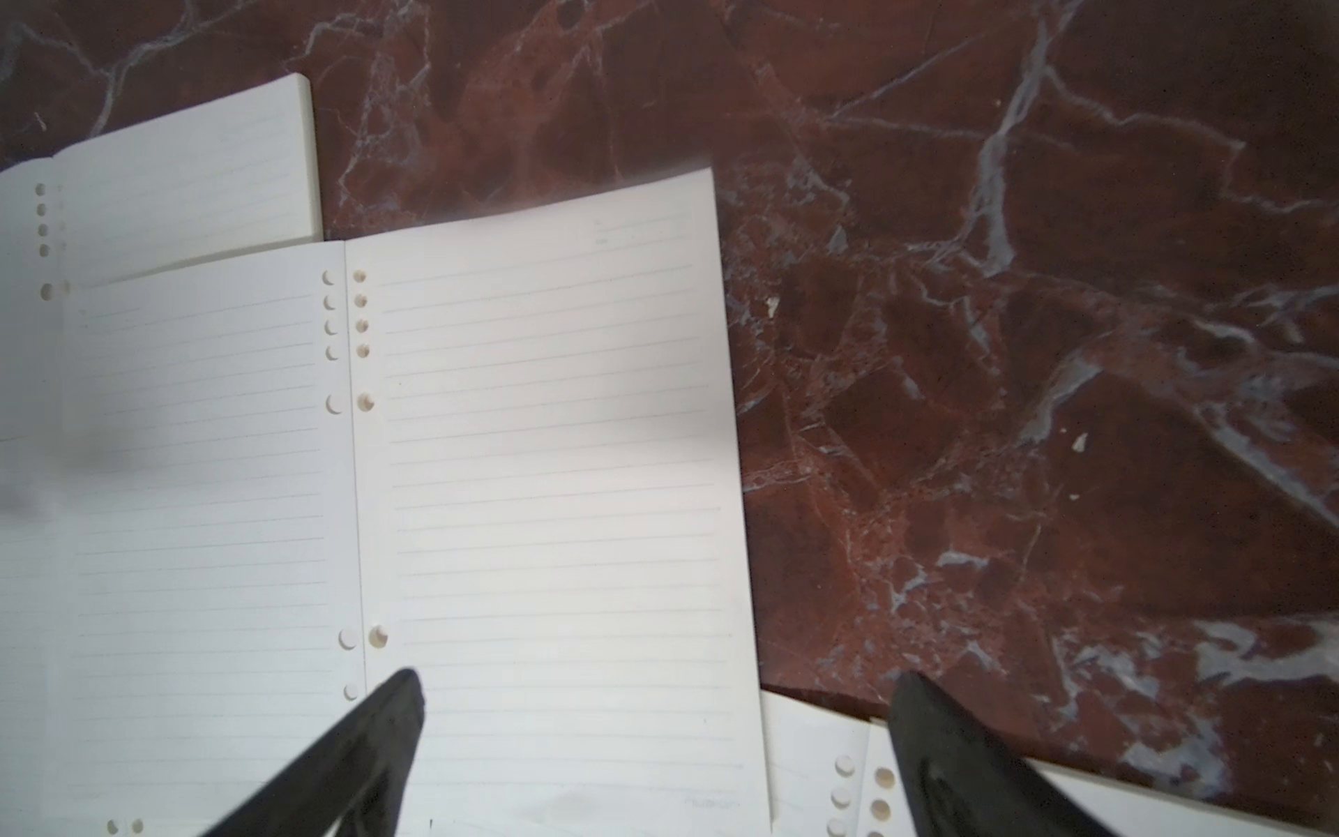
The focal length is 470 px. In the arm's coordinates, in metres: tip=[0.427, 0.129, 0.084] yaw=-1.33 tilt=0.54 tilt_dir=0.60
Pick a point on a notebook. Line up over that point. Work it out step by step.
Notebook: at (402, 443)
Going straight down, the gripper lands at: (700, 584)
Offset right in the picture ≈ -0.120 m
Offset up in the picture ≈ 0.046 m
Picture right, in the arm's axes = (cos(yaw), sin(yaw)) = (cos(-1.33), sin(-1.33)) = (0.238, -0.971)
Picture up, in the arm's axes = (-sin(yaw), cos(yaw)) = (0.971, 0.238)
Move = offset right × picture right + offset up × picture up = -0.120 × (0.238, -0.971) + 0.046 × (0.971, 0.238) = (0.016, 0.127) m
New position = tip + move = (0.427, 0.129) + (0.016, 0.127) = (0.443, 0.256) m
Distance to move = √(0.016² + 0.127²) = 0.128 m
Lined up before moving (within 0.02 m)? 0.128 ≥ 0.02, so no
